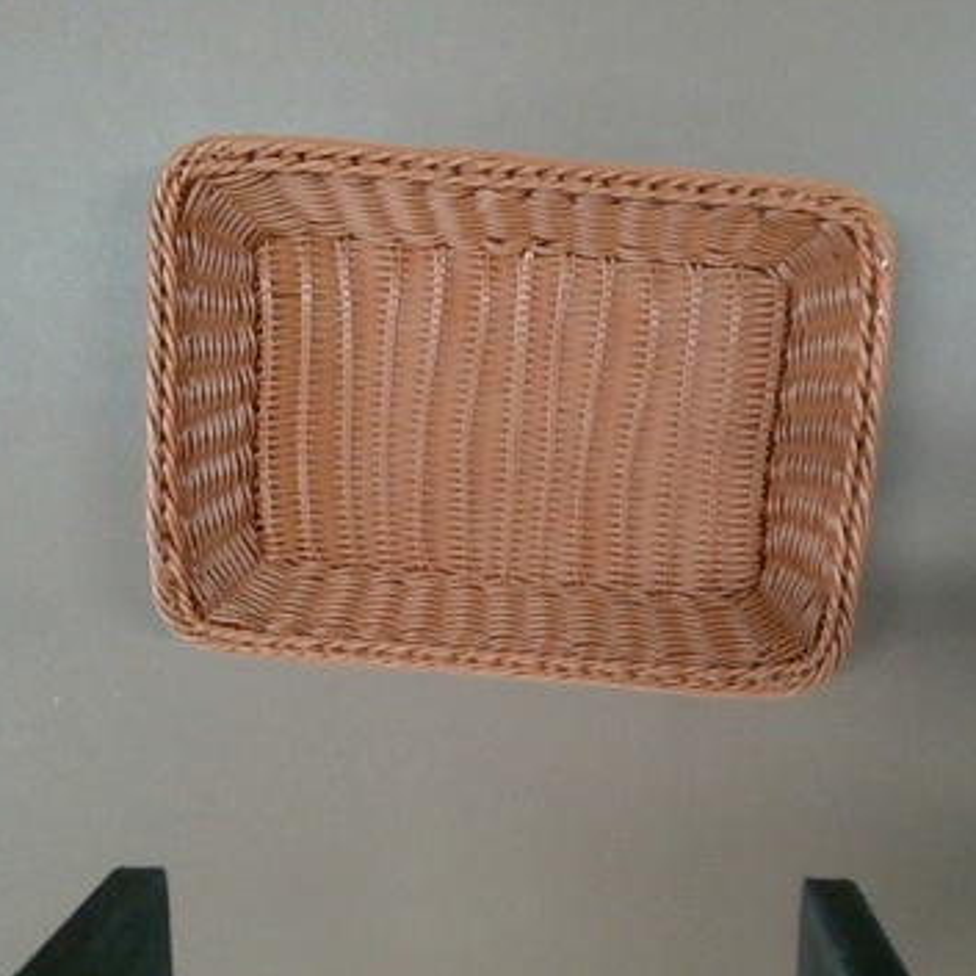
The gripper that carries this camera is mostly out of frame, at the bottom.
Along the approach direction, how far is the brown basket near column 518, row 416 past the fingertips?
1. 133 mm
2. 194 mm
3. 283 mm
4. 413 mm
4.
